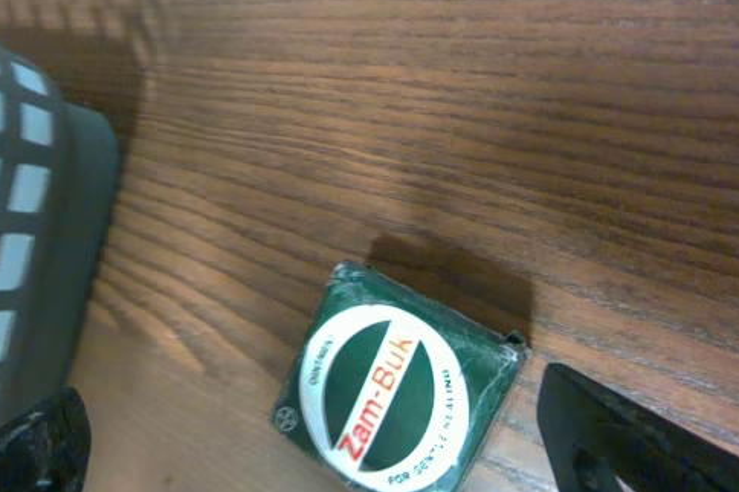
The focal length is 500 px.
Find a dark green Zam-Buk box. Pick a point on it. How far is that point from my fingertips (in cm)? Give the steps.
Where the fingertips would meet: pixel (298, 422), depth ≈ 9.5 cm
Dark green Zam-Buk box: pixel (403, 372), depth ≈ 14.7 cm
Forward = object depth - fingertip depth = 14.7 - 9.5 = 5.2 cm
Right of the fingertips ≈ 3.1 cm
Down from the fingertips ≈ 0.4 cm
Straight-line distance = √(forward² + right² + down²) = √(5.2² + 3.1² + 0.4²) = 6.1 cm
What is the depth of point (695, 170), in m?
0.134
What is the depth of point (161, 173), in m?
0.245
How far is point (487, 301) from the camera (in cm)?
15.9
